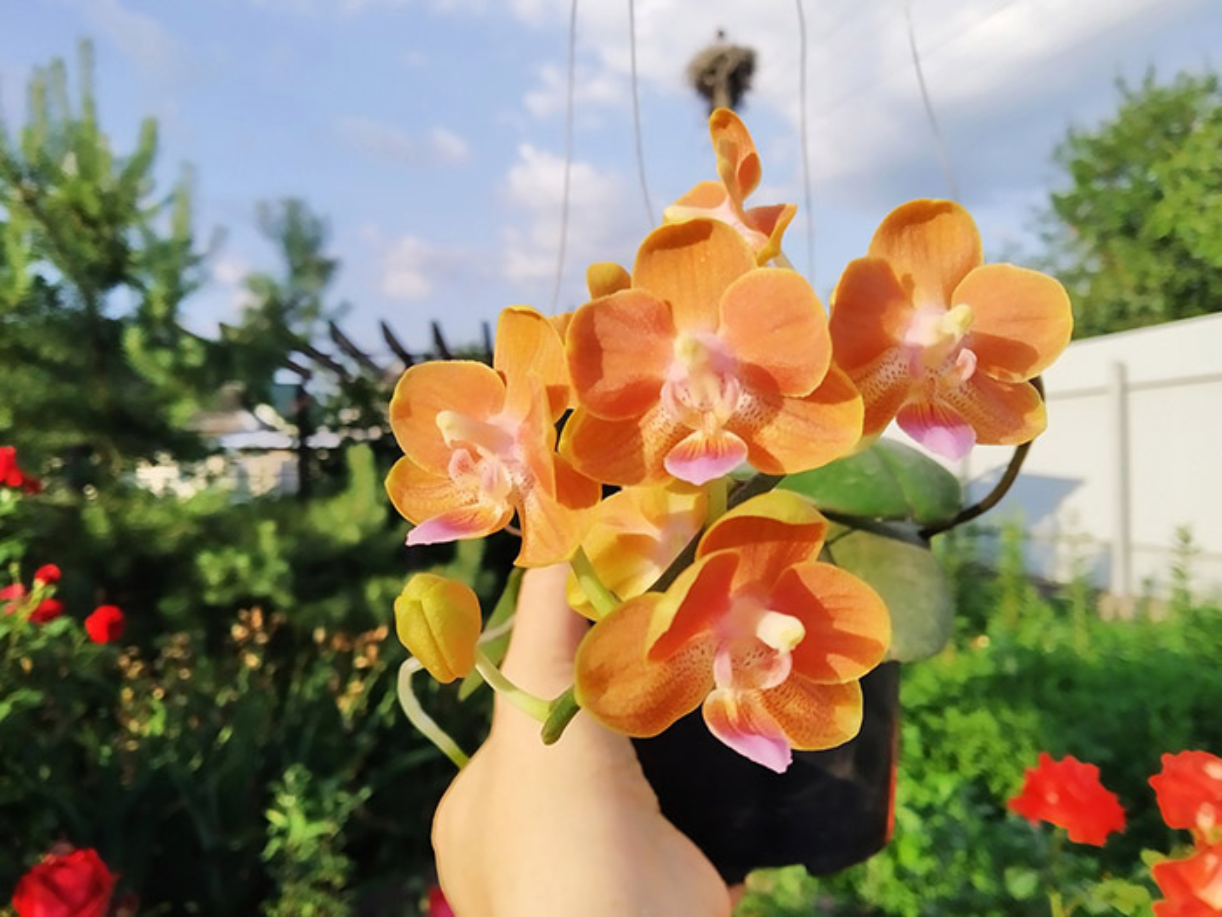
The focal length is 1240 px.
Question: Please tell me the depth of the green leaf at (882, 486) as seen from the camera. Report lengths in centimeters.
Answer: 48.9 centimeters

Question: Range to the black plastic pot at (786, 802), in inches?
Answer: 18.8 inches

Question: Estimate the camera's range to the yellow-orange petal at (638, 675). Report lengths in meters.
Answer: 0.283 meters

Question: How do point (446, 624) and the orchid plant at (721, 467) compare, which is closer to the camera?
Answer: the orchid plant at (721, 467)

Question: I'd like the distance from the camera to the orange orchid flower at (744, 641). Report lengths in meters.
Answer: 0.292 meters

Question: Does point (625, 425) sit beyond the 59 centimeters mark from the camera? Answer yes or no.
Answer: no

